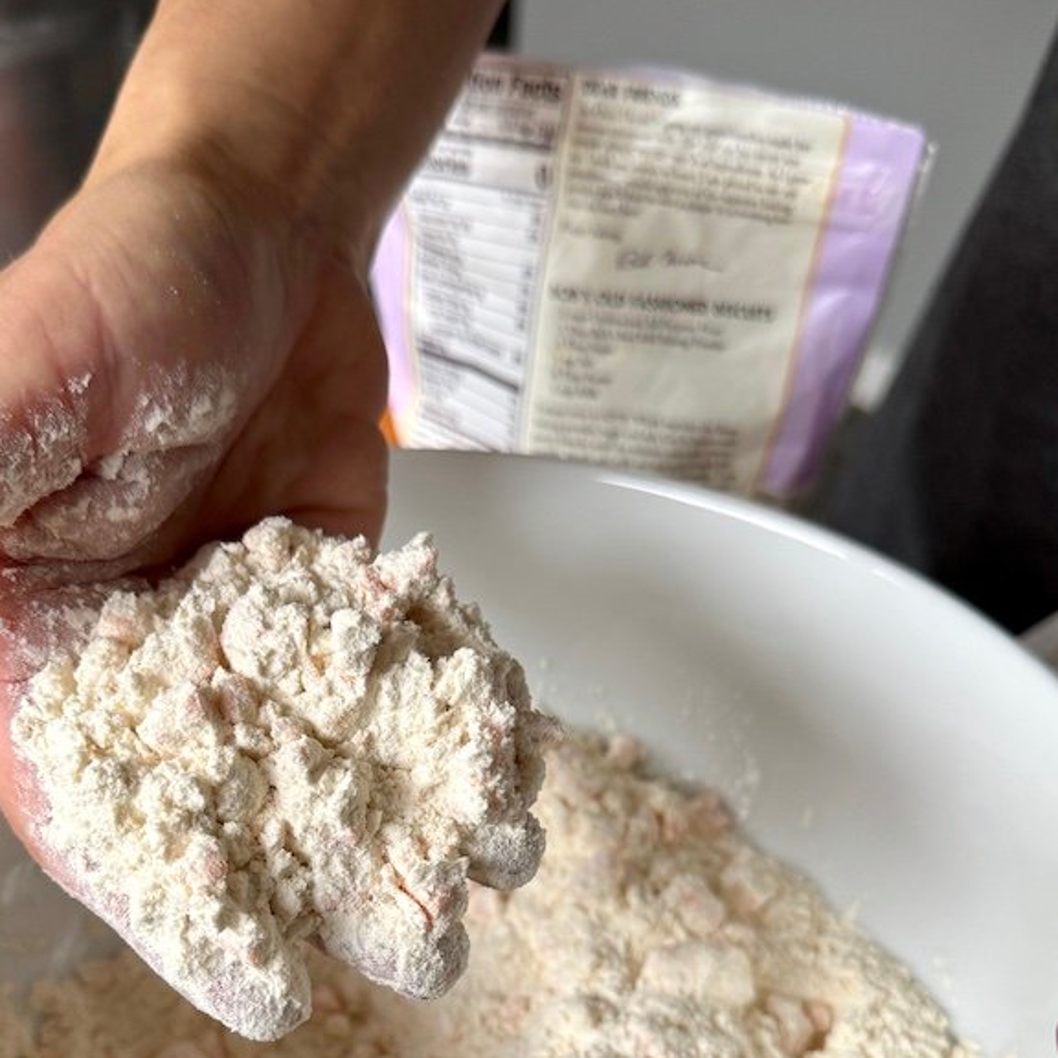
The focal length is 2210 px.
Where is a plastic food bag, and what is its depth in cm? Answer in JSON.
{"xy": [640, 272], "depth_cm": 59.4}
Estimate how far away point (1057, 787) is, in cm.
46.3
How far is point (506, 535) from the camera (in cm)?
51.6
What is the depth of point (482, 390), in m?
0.626
